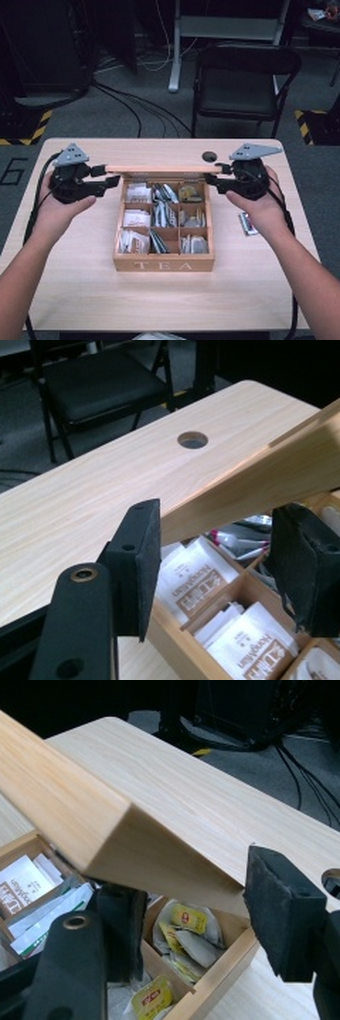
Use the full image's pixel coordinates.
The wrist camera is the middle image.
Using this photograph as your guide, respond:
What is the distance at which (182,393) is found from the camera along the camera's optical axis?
5.693 ft

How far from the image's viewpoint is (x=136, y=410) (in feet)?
3.517

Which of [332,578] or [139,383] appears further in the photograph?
[139,383]

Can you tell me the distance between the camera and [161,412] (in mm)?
1738

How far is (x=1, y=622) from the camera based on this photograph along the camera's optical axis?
304 millimetres

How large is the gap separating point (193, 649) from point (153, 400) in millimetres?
1001

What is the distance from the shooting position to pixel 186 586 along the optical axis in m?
0.251

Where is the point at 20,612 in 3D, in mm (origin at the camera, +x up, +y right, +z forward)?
(-101, -146, 310)

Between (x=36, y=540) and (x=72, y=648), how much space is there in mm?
347

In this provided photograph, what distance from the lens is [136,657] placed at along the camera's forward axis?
27.6 centimetres

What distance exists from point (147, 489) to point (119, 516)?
0.193 ft

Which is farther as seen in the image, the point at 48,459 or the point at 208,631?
the point at 48,459

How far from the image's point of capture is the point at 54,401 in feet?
3.398

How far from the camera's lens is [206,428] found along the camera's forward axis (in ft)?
1.712

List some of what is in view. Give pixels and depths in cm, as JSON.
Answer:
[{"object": "lid", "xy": [286, 461], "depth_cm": 7.0}]

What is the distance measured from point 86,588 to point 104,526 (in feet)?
1.055

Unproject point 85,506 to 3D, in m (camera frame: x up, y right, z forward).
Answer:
(0.005, -0.108, 0.405)

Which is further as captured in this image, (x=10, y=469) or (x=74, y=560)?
(x=10, y=469)
